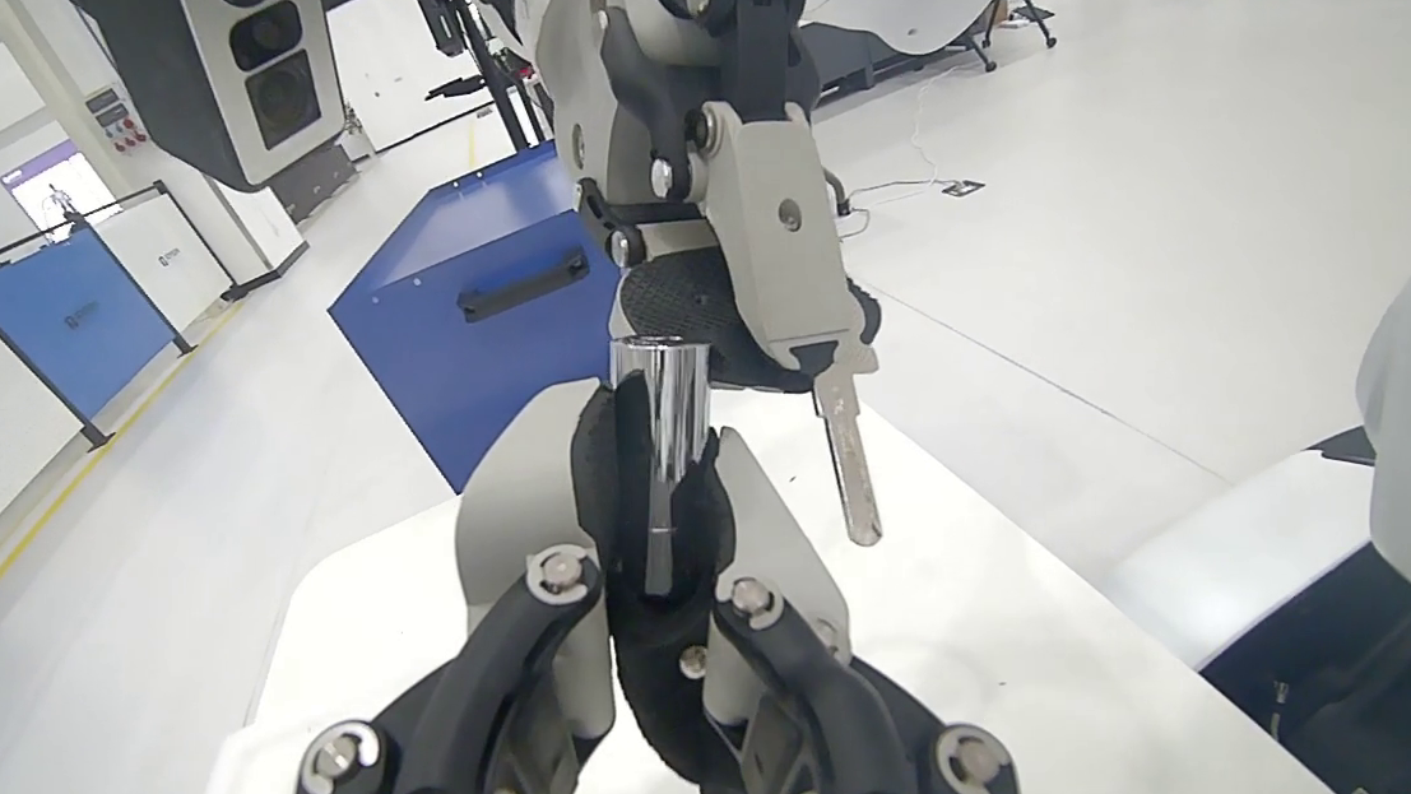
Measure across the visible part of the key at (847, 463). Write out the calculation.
Actual size ≈ 3.7 cm
Opposite edges: (830, 368), (863, 546)
Size in the image = √((863 - 830)² + (546 - 368)²) = 181 px
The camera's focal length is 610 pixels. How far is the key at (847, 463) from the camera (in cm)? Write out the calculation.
Distance = focal length × actual size / size in the image = 610 × 3.7 / 181 = 12.5 cm
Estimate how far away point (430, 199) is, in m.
1.071
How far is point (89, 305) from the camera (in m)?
3.825
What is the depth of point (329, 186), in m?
6.951
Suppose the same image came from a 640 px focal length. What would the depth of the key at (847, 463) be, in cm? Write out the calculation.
Distance = focal length × actual size / size in the image = 640 × 3.7 / 181 = 13.1 cm
